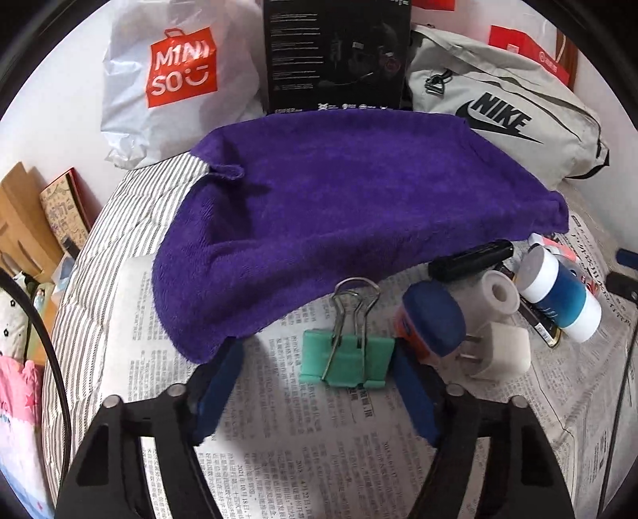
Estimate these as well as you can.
Relative to the camera, the purple towel at (339, 200) sits at a depth of 18.4 cm.
In this image, the depth of the spot at (391, 416) is roughly 10.0 cm.
From the lens, the spot at (180, 169) is about 24.1 cm away.
The spot at (415, 128) sits 26.6 cm from the camera.
From the viewpoint of this photo, the spot at (430, 207) is 18.2 cm away.
Checking the spot at (411, 275) against the spot at (448, 342), the farther from the camera turns out to be the spot at (411, 275).
The estimated depth of the spot at (145, 340) from the camera is 11.9 cm.
